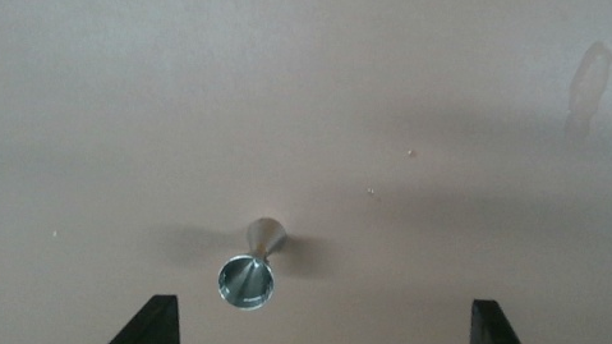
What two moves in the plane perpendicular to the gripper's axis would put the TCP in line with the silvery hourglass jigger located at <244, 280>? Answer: 0.088 m to the left, then 0.089 m down
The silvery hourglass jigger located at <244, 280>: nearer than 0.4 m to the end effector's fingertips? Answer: yep
